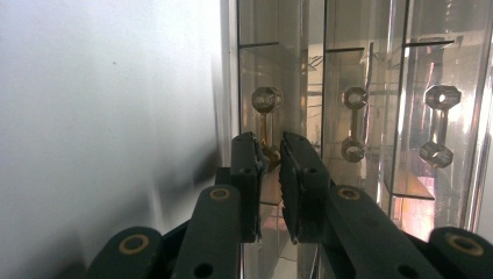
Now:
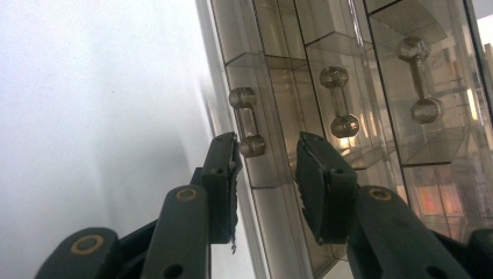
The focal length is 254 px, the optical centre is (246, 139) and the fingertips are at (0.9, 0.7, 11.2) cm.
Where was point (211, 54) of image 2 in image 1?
[224, 30]
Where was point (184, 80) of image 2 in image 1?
[197, 59]
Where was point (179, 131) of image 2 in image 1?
[187, 129]
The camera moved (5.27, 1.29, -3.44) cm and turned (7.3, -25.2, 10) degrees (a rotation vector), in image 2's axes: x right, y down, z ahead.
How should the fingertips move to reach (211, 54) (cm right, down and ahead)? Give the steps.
In image 1: (224, 30)
Lens distortion: small
Without the rotation = (224, 30) rotated by (-7.3, 25.2, -10) degrees = (321, 58)
Parallax in x = 321 - 211 = 110 px
Pixels from centre = 321 - 246 = 75 px
Depth = (focal length * move right - pixels from centre * move ahead) / parallax = (254 * 5.27 - 75 * (-3.44)) / 110 = (1338.58 - (-258)) / 110 = 1596.58 / 110 = 14.5 cm
Right of the camera = (x - centre x) * depth / focal length = (211 - 246) * 14.5 / 254 = -2.0 cm
Down from the camera = (y - centre y) * depth / focal length = (54 - 139) * 14.5 / 254 = -4.9 cm
From the fingertips = (right, down, depth) - fingertips = (-2.0, -4.9, 14.5) - (0.9, 0.7, 11.2) = (-2.9, -5.6, 3.3) cm
Between the fingers? no
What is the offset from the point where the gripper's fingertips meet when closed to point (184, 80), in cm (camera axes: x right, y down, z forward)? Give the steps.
In image 1: (197, 59)
Lens distortion: small
Without the rotation = (197, 59) rotated by (-7.3, 25.2, -10) degrees = (300, 93)
Parallax in x = 300 - 184 = 116 px
Pixels from centre = 300 - 246 = 54 px
Depth = (focal length * move right - pixels from centre * move ahead) / parallax = (254 * 5.27 - 54 * (-3.44)) / 116 = (1338.58 - (-185.76)) / 116 = 1524.34 / 116 = 13.1 cm
Right of the camera = (x - centre x) * depth / focal length = (184 - 246) * 13.1 / 254 = -3.2 cm
Down from the camera = (y - centre y) * depth / focal length = (80 - 139) * 13.1 / 254 = -3.0 cm
From the fingertips = (right, down, depth) - fingertips = (-3.2, -3.0, 13.1) - (0.9, 0.7, 11.2) = (-4.1, -3.7, 1.9) cm
Between the fingers? no
